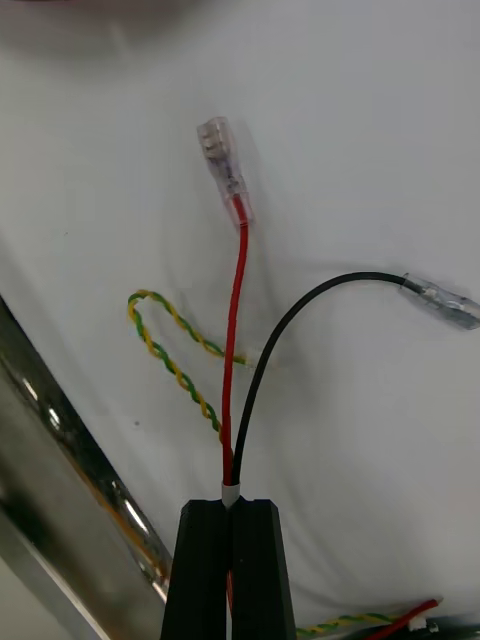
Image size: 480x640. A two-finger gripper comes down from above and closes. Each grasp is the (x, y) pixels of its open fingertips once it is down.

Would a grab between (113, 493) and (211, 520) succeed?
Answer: No

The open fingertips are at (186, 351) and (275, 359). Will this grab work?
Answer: Yes

